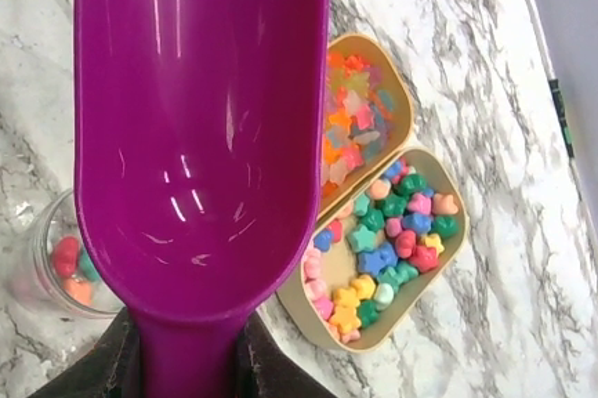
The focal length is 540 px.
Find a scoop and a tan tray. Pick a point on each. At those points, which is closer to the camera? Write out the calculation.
Scoop: at (202, 36), depth ≈ 13.3 cm
Tan tray: at (340, 261), depth ≈ 44.6 cm
Comparison: 13.3 < 44.6
Closer: scoop
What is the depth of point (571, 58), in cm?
63.8
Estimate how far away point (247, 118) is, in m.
0.136
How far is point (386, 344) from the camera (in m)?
0.470
